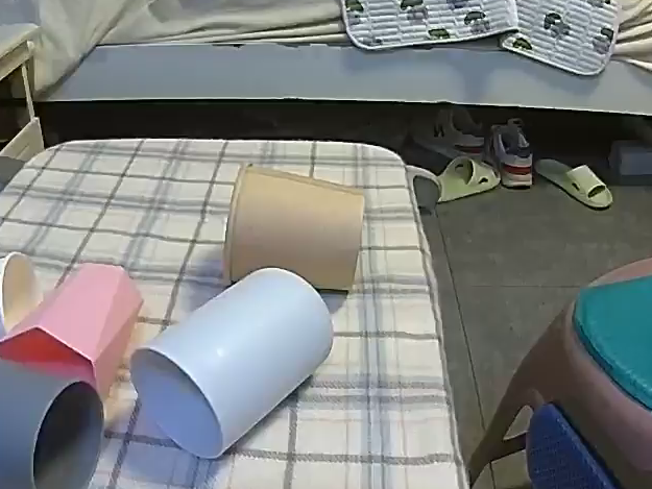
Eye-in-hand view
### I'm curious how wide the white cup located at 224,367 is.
6.6 centimeters

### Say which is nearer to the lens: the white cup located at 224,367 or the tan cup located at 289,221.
the white cup

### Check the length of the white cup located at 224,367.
11.8 centimeters

